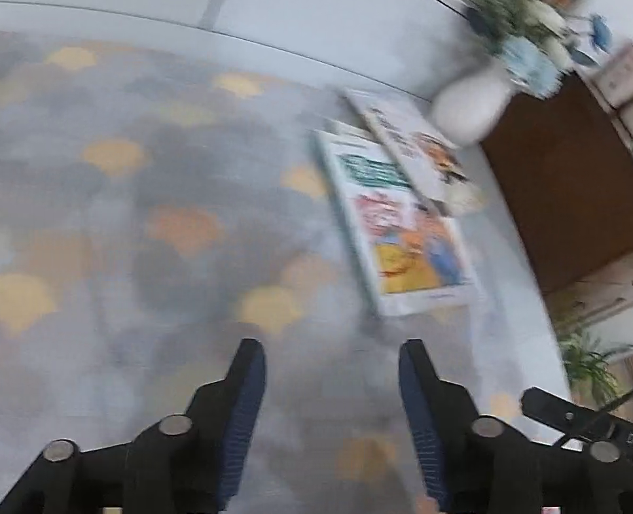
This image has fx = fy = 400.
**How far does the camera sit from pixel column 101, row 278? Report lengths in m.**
0.253 m

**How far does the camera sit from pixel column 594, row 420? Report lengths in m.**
0.181 m

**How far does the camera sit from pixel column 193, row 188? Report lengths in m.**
0.328 m

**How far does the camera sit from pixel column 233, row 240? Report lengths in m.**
0.323 m

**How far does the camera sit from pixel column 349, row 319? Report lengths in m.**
0.345 m

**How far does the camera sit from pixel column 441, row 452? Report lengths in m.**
0.075 m

